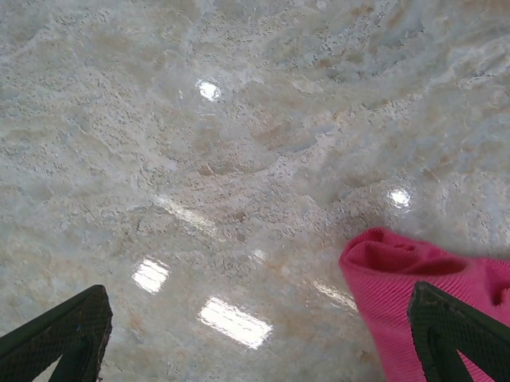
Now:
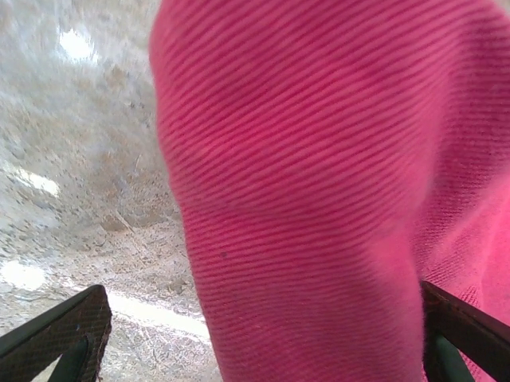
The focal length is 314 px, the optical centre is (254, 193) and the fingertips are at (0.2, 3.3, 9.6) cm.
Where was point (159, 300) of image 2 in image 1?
[228, 224]
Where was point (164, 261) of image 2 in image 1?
[232, 198]
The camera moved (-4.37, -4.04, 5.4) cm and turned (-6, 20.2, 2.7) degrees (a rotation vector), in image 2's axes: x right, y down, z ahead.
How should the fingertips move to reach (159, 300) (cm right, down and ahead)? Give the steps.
In image 1: (228, 224)
Lens distortion: small
Corrected for the turn = (228, 224) rotated by (6, -20.2, -2.7) degrees = (109, 196)
Parallax in y = 196 - 300 = -104 px
Pixels from centre = 196 - 193 = 3 px
Depth = (focal length × move down - pixels from centre × move ahead) / parallax = (314 × (-4.04) - 3 × 5.4) / (-104) = (-1268.56 - 16.2) / (-104) = -1284.76 / (-104) = 12.4 cm
Right of the camera = (x - centre x) × depth / focal length = (159 - 254) × 12.4 / 314 = -3.8 cm
Down from the camera = (y - centre y) × depth / focal length = (300 - 193) × 12.4 / 314 = 4.2 cm
From the fingertips = (right, down, depth) - fingertips = (-3.8, 4.2, 12.4) - (0.2, 3.3, 9.6) = (-4.0, 0.9, 2.8) cm
Would closing now pinch that exact spot? no
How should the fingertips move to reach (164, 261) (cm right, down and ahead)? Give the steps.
In image 1: (232, 198)
Lens distortion: small
Corrected for the turn = (232, 198) rotated by (6, -20.2, -2.7) degrees = (112, 168)
Parallax in y = 168 - 261 = -93 px
Pixels from centre = 168 - 193 = -25 px
Depth = (focal length × move down - pixels from centre × move ahead) / parallax = (314 × (-4.04) - (-25) × 5.4) / (-93) = (-1268.56 - (-135)) / (-93) = -1133.56 / (-93) = 12.2 cm
Right of the camera = (x - centre x) × depth / focal length = (164 - 254) × 12.2 / 314 = -3.5 cm
Down from the camera = (y - centre y) × depth / focal length = (261 - 193) × 12.2 / 314 = 2.6 cm
From the fingertips = (right, down, depth) - fingertips = (-3.5, 2.6, 12.2) - (0.2, 3.3, 9.6) = (-3.7, -0.7, 2.6) cm
Would closing now pinch that exact spot? no
